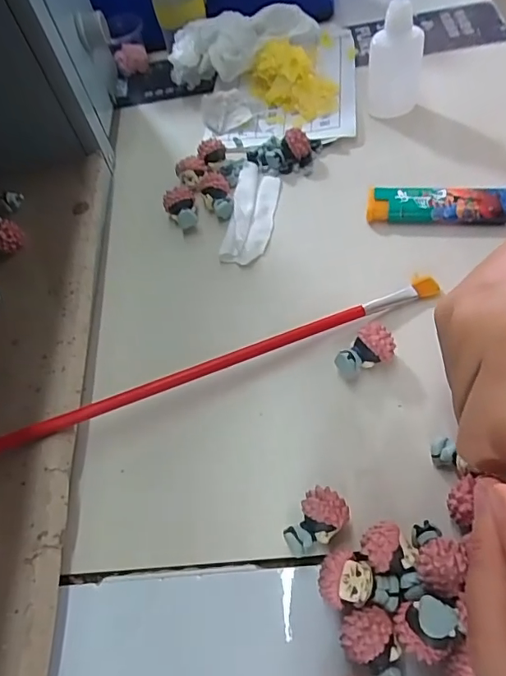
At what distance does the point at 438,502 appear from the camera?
8.20 inches

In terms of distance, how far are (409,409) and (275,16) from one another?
311mm

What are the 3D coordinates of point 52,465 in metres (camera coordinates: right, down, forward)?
(-0.092, 0.058, 0.227)

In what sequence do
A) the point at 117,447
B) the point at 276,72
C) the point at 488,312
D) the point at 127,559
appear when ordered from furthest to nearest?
1. the point at 276,72
2. the point at 117,447
3. the point at 127,559
4. the point at 488,312

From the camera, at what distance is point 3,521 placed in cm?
21.8

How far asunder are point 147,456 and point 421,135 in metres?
0.272

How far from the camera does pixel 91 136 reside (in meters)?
0.331

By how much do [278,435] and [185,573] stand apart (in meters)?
0.073

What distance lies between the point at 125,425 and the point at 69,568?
68mm

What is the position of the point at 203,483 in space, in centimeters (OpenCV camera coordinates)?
(-2.3, 6.8, 23.2)

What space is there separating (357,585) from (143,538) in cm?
9.6

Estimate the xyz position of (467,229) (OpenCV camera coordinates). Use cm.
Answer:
(12.2, -6.1, 28.2)

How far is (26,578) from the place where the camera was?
0.667 ft

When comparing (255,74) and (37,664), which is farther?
(255,74)

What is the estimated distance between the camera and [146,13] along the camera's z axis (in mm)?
393

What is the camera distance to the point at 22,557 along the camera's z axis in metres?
0.208

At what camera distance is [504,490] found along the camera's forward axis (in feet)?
0.417

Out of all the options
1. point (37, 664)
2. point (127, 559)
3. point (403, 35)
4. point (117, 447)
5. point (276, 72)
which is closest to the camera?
point (37, 664)

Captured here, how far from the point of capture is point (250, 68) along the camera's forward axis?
0.376 meters

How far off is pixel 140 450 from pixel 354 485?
0.104m

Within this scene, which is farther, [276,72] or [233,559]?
[276,72]

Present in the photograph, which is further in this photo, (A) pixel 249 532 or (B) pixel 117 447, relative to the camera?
(B) pixel 117 447

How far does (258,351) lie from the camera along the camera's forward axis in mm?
248
